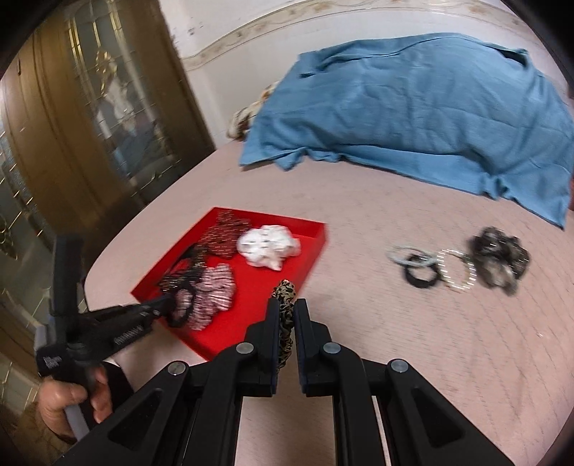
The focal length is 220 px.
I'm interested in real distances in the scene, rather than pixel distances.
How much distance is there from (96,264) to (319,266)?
2.169 ft

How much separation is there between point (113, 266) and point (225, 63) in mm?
1062

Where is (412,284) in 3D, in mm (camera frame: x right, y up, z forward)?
(162, -46, 240)

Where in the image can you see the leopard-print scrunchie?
[285, 315]

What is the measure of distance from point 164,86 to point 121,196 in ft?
2.060

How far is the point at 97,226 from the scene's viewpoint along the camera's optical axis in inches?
29.42

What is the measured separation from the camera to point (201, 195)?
56.5 cm

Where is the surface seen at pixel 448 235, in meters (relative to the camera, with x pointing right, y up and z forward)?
(0.258, 0.019, 0.272)

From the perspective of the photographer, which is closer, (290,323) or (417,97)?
(290,323)

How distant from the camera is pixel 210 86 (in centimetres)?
96.1

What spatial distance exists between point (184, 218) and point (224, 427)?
519 mm

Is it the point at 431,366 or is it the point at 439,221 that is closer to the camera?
the point at 431,366

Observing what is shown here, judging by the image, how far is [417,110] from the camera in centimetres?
34.1

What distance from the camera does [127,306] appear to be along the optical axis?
8.13 inches

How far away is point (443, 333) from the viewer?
0.184m

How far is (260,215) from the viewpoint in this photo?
364 millimetres

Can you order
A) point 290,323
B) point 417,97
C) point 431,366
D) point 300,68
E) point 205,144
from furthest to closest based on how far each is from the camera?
1. point 205,144
2. point 300,68
3. point 417,97
4. point 431,366
5. point 290,323

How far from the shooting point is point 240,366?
0.071 m
